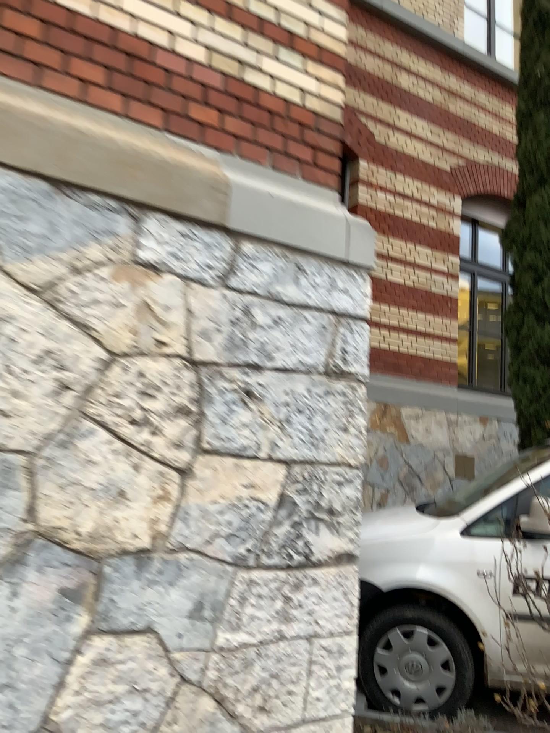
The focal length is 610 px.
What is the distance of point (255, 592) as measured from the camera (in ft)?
6.00

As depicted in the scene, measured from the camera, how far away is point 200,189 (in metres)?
1.87

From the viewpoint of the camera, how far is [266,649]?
1821 mm

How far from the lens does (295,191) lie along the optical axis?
2.10 metres

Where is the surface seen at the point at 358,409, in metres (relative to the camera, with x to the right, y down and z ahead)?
(0.29, 0.17, 2.08)

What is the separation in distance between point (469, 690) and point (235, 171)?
2915mm

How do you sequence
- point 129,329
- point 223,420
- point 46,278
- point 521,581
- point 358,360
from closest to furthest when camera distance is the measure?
point 46,278
point 129,329
point 223,420
point 358,360
point 521,581

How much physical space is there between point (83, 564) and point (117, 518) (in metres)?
0.14

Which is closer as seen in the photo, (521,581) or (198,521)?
(198,521)

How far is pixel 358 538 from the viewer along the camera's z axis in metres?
3.39

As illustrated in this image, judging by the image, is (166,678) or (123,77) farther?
(123,77)

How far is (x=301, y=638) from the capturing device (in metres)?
1.89

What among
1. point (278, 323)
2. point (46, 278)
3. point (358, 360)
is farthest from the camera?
point (358, 360)

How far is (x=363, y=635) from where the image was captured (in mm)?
3473

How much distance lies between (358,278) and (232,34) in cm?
96

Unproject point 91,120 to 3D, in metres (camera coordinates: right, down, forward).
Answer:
(-0.53, -0.69, 1.77)

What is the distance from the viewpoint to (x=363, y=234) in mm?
2189

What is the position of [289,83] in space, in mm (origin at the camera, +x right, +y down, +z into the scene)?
(57, -1017, 2248)

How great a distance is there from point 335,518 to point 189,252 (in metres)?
0.99

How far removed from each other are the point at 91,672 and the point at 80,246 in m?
1.12

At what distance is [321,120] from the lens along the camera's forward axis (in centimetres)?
232

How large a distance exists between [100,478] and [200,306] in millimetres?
578
